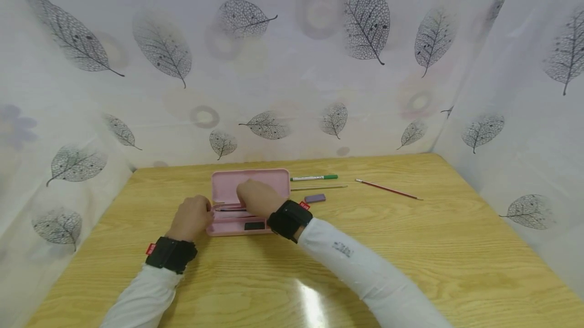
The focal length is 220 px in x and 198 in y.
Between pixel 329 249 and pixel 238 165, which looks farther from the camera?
pixel 238 165

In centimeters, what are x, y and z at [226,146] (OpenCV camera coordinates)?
(-20.0, -5.9, 64.9)

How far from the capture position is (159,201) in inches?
22.85

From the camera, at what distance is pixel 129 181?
62.6 cm

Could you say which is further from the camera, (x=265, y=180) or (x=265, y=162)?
(x=265, y=162)

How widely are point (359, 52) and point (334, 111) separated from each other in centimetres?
16.0

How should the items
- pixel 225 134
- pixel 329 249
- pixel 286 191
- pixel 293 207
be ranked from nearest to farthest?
pixel 329 249, pixel 293 207, pixel 286 191, pixel 225 134

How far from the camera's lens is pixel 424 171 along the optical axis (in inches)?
26.15

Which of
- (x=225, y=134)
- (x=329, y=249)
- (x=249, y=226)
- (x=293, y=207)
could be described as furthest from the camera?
(x=225, y=134)

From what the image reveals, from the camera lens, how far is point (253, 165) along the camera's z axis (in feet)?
2.229

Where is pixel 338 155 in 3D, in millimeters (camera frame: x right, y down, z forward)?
(151, -30, 706)

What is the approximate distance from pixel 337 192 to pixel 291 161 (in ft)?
0.624

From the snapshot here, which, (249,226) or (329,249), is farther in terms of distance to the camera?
(249,226)

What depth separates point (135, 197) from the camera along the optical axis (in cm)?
58.7

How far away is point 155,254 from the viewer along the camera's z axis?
36.4 cm

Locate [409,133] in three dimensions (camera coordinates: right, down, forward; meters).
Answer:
(0.357, -0.103, 0.661)

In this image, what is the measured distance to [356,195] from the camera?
0.587 meters

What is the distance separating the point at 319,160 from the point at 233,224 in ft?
1.145

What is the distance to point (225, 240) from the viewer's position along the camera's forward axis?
0.489 m

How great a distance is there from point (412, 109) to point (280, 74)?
382mm

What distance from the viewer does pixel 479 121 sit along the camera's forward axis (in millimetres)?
575

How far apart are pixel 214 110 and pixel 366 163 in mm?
486

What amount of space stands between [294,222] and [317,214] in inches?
7.45
